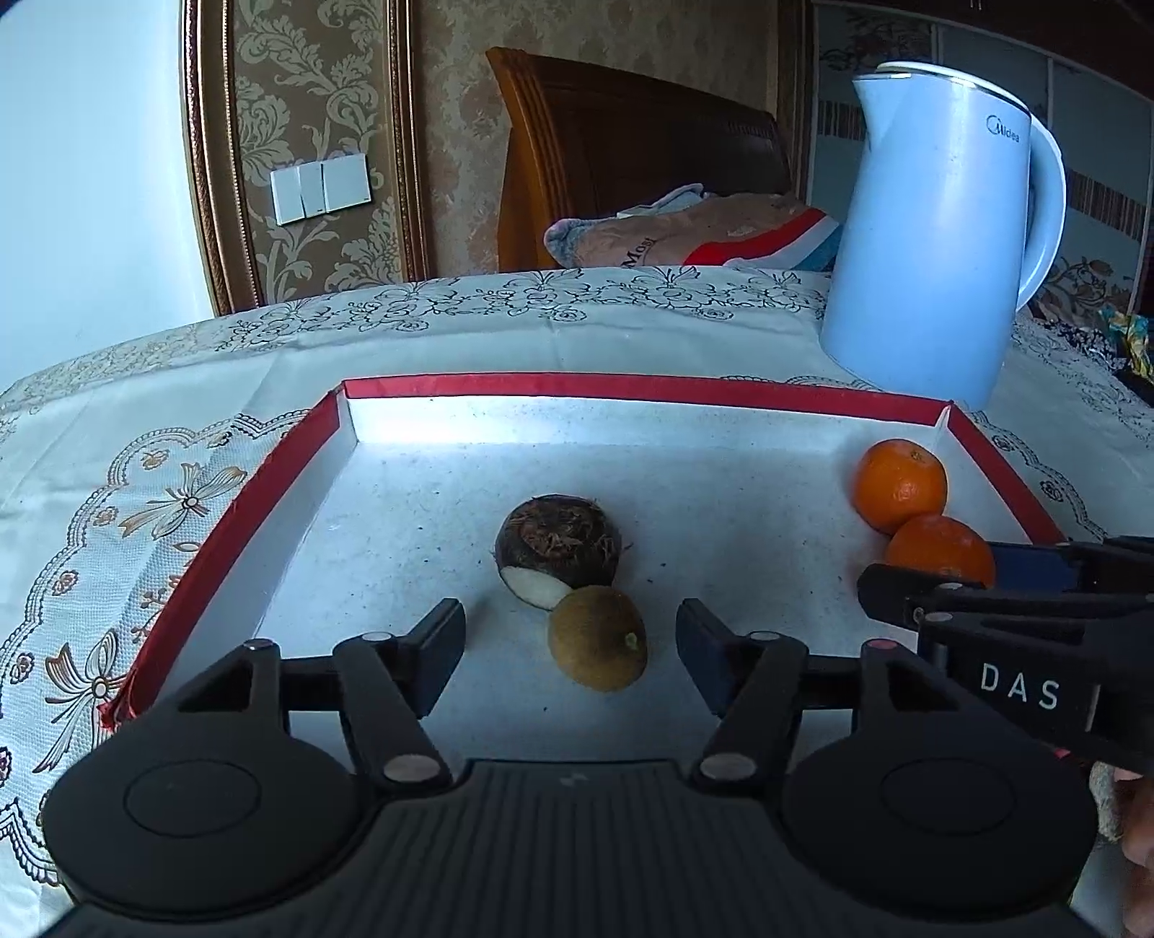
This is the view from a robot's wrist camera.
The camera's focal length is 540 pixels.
<question>Camera-to-pale blue kettle at (939, 255) range?</question>
<answer>The camera is 26.4 cm from the pale blue kettle at (939, 255).</answer>
<question>Please work out how wide the brown round fruit at (595, 626) is.</question>
<answer>Somewhere near 2.7 cm.</answer>
<question>distance camera the brown round fruit at (595, 626)</question>
<answer>Roughly 14.2 cm from the viewpoint.</answer>
